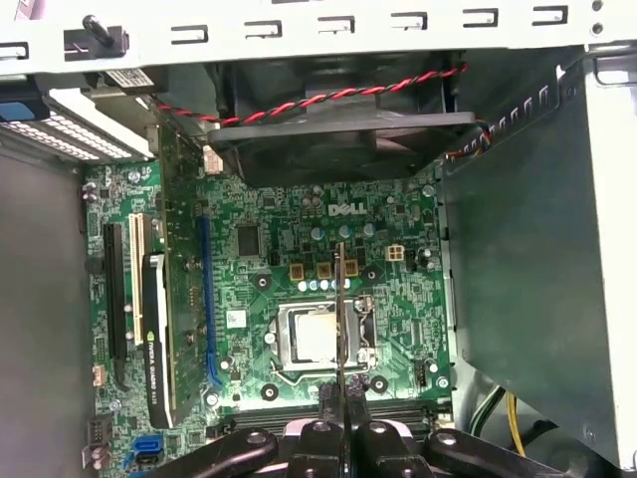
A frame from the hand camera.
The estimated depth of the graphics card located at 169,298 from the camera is 7.9 in.
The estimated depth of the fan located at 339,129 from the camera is 5.2 in.
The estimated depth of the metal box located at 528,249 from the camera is 7.0 in.
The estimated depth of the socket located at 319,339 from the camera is 10.4 in.
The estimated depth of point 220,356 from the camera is 10.6 in.
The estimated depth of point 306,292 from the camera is 10.6 in.
